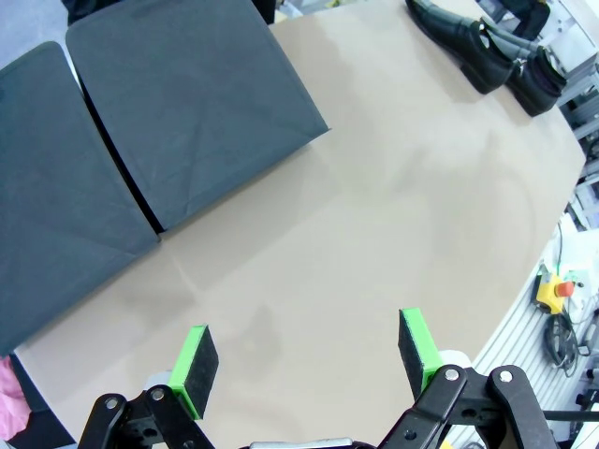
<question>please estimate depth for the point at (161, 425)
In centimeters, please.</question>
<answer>8.0 cm</answer>
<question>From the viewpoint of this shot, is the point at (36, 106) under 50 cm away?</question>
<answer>yep</answer>
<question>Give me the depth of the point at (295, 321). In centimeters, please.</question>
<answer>38.1 cm</answer>
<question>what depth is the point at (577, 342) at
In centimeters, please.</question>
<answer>68.8 cm</answer>
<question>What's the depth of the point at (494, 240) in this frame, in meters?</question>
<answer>0.503 m</answer>
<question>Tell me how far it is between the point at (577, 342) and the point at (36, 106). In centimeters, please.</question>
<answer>119.6 cm</answer>
